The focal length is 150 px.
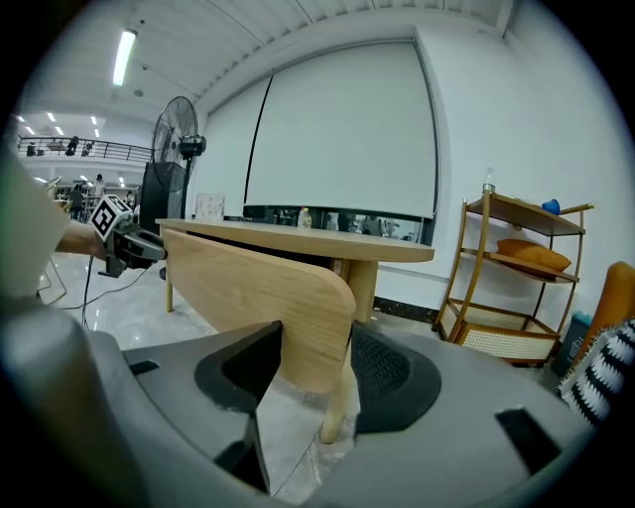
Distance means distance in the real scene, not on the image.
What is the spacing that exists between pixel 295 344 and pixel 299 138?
1.537 metres

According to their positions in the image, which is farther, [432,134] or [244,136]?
[244,136]

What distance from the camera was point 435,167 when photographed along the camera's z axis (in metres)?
0.776

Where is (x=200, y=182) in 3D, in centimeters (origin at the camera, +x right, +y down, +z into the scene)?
(-196.9, -115.6, 200.3)

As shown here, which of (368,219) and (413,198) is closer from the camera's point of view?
(413,198)

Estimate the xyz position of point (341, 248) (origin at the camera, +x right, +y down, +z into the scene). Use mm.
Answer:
(20, -2, 123)

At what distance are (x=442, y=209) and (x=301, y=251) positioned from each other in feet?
3.256

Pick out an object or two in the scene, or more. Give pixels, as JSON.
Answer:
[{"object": "table leg", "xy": [341, 397]}, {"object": "drawer", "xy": [259, 293]}]

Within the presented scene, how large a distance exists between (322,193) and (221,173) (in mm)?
1586

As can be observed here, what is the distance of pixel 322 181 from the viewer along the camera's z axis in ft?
3.695

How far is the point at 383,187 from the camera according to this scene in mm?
946

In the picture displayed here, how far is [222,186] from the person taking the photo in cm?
169.9

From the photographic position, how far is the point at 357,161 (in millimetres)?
995

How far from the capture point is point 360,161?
0.986 metres

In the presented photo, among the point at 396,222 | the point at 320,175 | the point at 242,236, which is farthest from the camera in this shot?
the point at 320,175

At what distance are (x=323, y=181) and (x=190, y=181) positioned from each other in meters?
2.743

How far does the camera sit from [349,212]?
1.138 meters

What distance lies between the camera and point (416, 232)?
958 mm
